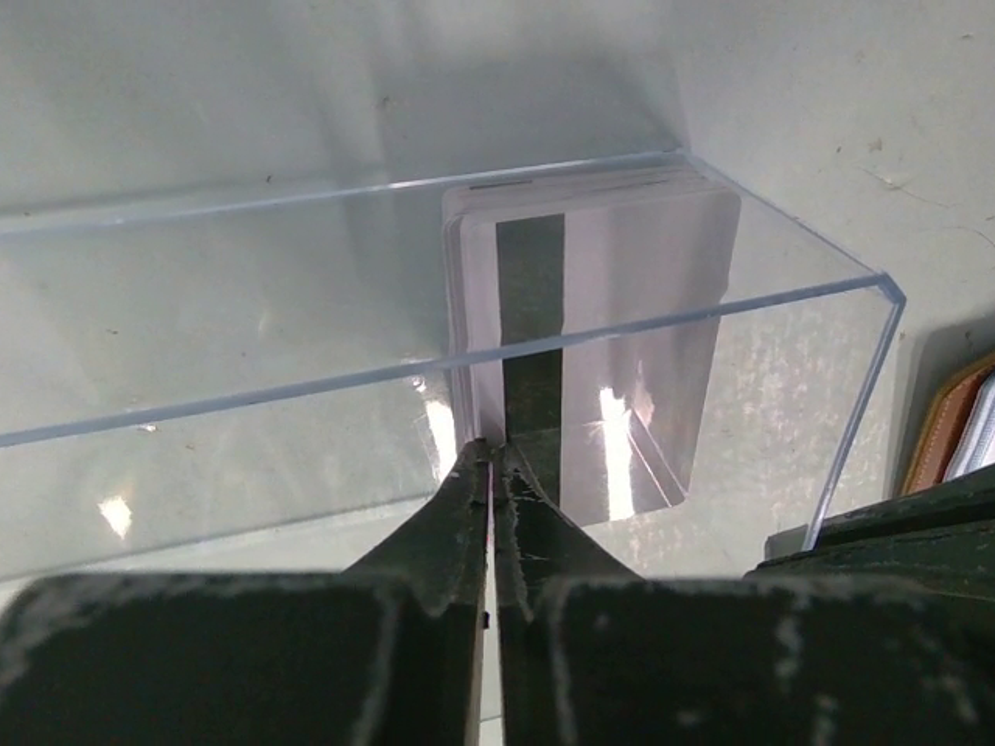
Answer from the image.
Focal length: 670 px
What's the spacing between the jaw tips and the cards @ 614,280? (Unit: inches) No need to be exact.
2
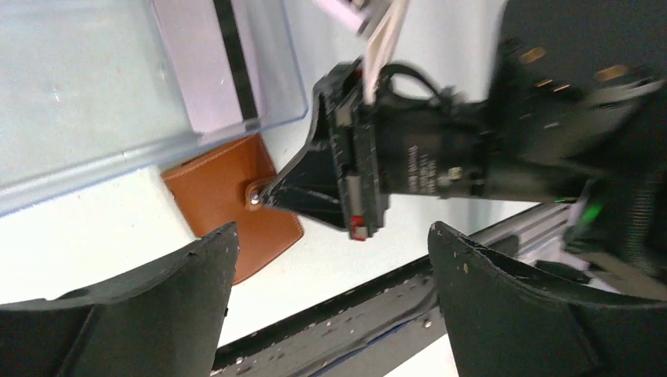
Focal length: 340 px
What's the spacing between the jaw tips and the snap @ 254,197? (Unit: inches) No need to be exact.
5
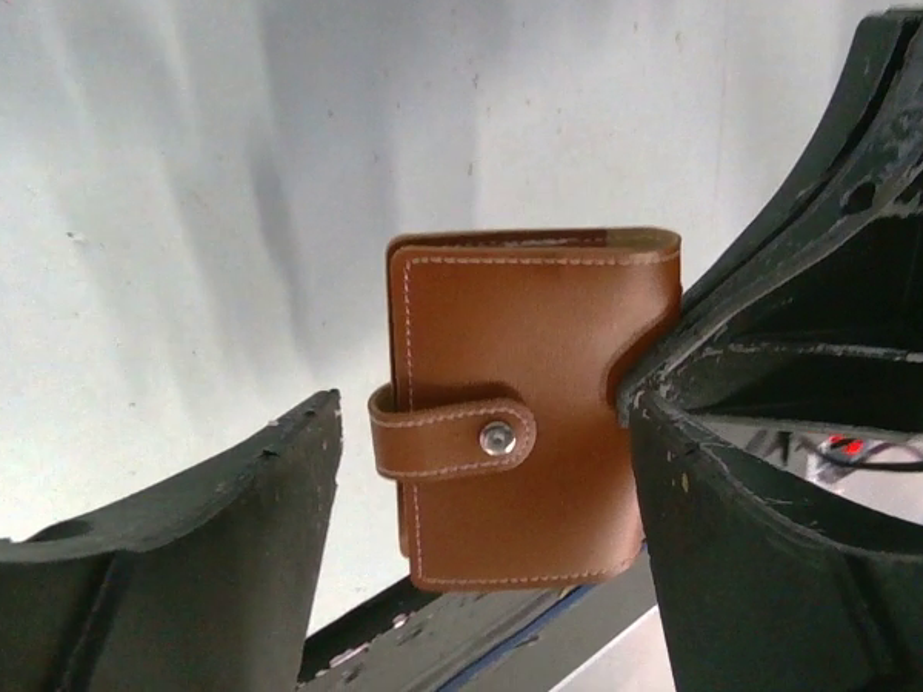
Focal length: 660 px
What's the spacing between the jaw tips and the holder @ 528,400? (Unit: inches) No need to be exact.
1
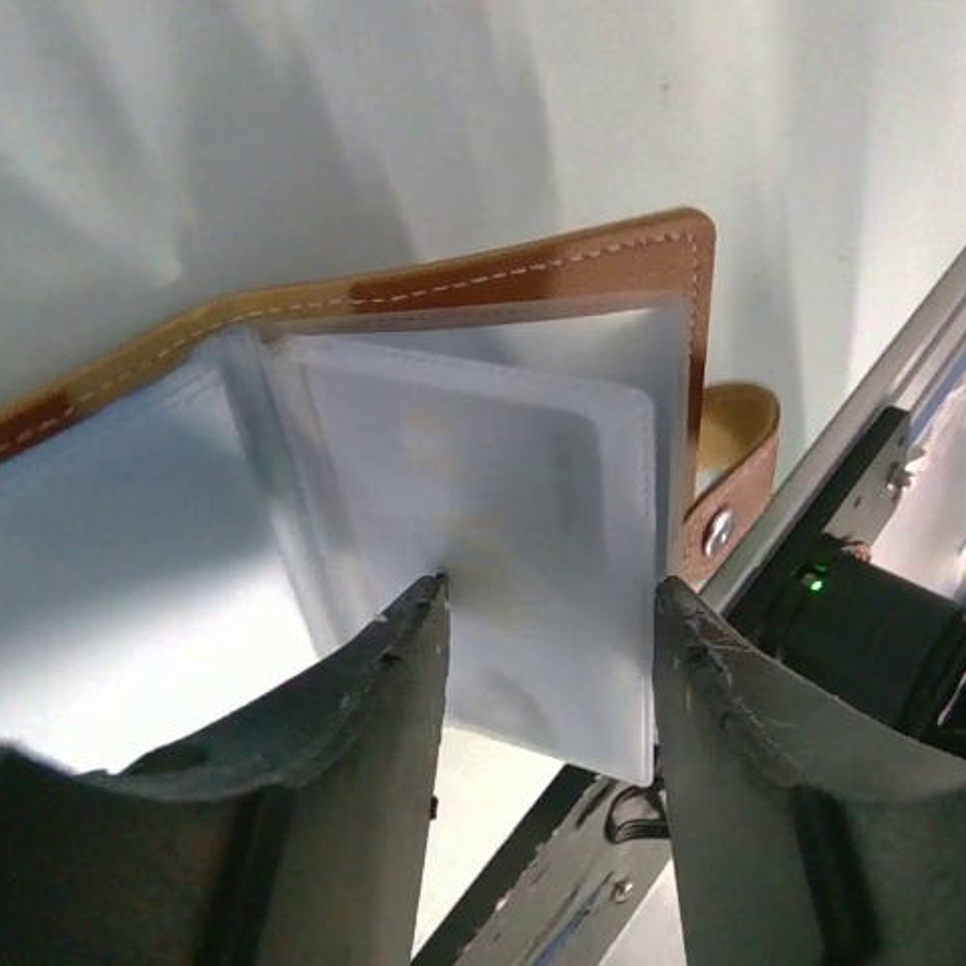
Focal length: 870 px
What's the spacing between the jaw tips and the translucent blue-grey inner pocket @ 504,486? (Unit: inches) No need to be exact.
1
